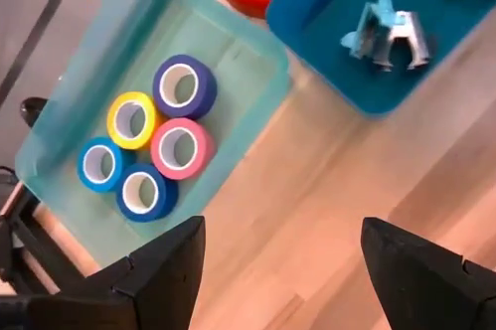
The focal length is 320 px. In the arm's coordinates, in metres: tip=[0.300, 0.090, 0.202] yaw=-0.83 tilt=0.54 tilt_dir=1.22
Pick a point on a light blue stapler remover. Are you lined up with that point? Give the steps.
Light blue stapler remover: pixel (388, 31)
Where the gripper would land: (324, 226)
Offset right in the picture ≈ 0.058 m
Offset up in the picture ≈ 0.153 m
Picture right, in the arm's axes = (cos(yaw), sin(yaw)) = (cos(-0.83), sin(-0.83)) = (0.675, -0.738)
Picture up, in the arm's axes = (-sin(yaw), cos(yaw)) = (0.738, 0.675)
Move = offset right × picture right + offset up × picture up = 0.058 × (0.675, -0.738) + 0.153 × (0.738, 0.675) = (0.152, 0.060) m
Goal = tip + move = (0.300, 0.090) + (0.152, 0.060) = (0.452, 0.150) m
Distance to move = √(0.152² + 0.060²) = 0.163 m
Lined up (within 0.02 m)? 0.163 ≥ 0.02, so no
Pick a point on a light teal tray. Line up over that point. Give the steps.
Light teal tray: pixel (56, 130)
Where the gripper would land: (324, 226)
Offset right in the picture ≈ -0.277 m
Offset up in the picture ≈ 0.103 m
Picture right, in the arm's axes = (cos(yaw), sin(yaw)) = (cos(-0.83), sin(-0.83)) = (0.675, -0.738)
Picture up, in the arm's axes = (-sin(yaw), cos(yaw)) = (0.738, 0.675)
Move = offset right × picture right + offset up × picture up = -0.277 × (0.675, -0.738) + 0.103 × (0.738, 0.675) = (-0.111, 0.274) m
Goal = tip + move = (0.300, 0.090) + (-0.111, 0.274) = (0.189, 0.364) m
Distance to move = √((-0.111)² + 0.274²) = 0.296 m
Lined up to begin with (within 0.02 m)? 0.296 ≥ 0.02, so no
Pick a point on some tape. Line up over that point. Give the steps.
Tape: pixel (156, 140)
Where the gripper would land: (324, 226)
Offset right in the picture ≈ -0.162 m
Offset up in the picture ≈ 0.088 m
Picture right, in the arm's axes = (cos(yaw), sin(yaw)) = (cos(-0.83), sin(-0.83)) = (0.675, -0.738)
Picture up, in the arm's axes = (-sin(yaw), cos(yaw)) = (0.738, 0.675)
Move = offset right × picture right + offset up × picture up = -0.162 × (0.675, -0.738) + 0.088 × (0.738, 0.675) = (-0.044, 0.179) m
Goal = tip + move = (0.300, 0.090) + (-0.044, 0.179) = (0.256, 0.269) m
Distance to move = √((-0.044)² + 0.179²) = 0.184 m
Lined up to begin with (within 0.02 m)? 0.184 ≥ 0.02, so no
